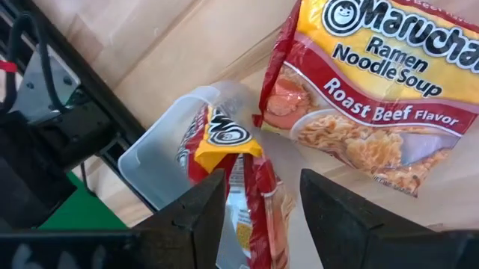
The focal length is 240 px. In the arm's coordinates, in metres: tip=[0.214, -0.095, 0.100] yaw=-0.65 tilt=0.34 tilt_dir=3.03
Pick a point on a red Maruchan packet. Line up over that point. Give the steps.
Red Maruchan packet: pixel (239, 168)
Where the gripper would land: (268, 165)
Gap right in the image ≈ -0.016 m
Gap up in the image ≈ -0.004 m
Image right, in the arm's axes = (cos(yaw), sin(yaw)) = (cos(-0.65), sin(-0.65)) = (0.796, -0.605)
Image up, in the arm's axes = (-sin(yaw), cos(yaw)) = (0.605, 0.796)
Move = gap right * image right + gap up * image up = -0.016 * (0.796, -0.605) + (-0.004) * (0.605, 0.796) = (-0.015, 0.006) m
Target = tip + move = (0.214, -0.095) + (-0.015, 0.006) = (0.199, -0.089) m
Distance to move = sqrt((-0.015)^2 + 0.006^2) = 0.016 m
Already lined up (within 0.02 m)? 0.016 < 0.02, so yes
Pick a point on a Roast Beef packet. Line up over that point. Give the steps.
Roast Beef packet: pixel (374, 89)
Where the gripper would land: (268, 165)
Gap right in the image ≈ 0.053 m
Gap up in the image ≈ 0.021 m
Image right, in the arm's axes = (cos(yaw), sin(yaw)) = (cos(-0.65), sin(-0.65)) = (0.796, -0.605)
Image up, in the arm's axes = (-sin(yaw), cos(yaw)) = (0.605, 0.796)
Move = gap right * image right + gap up * image up = 0.053 * (0.796, -0.605) + 0.021 * (0.605, 0.796) = (0.055, -0.015) m
Target = tip + move = (0.214, -0.095) + (0.055, -0.015) = (0.269, -0.110) m
Distance to move = sqrt(0.055^2 + (-0.015)^2) = 0.057 m
Already lined up (within 0.02 m)? 0.057 >= 0.02, so no
